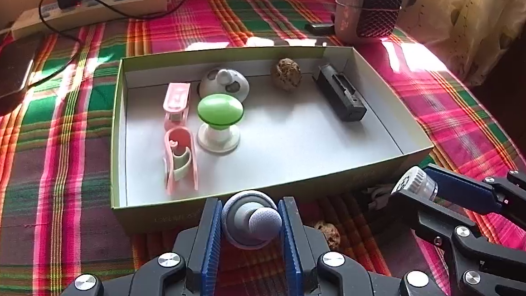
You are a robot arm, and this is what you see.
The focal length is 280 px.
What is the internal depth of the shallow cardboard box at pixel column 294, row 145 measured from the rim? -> 3 centimeters.
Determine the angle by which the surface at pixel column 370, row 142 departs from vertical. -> 89 deg.
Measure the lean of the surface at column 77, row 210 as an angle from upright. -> 90 deg.
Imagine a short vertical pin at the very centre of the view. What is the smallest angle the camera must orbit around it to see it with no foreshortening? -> 49 deg.
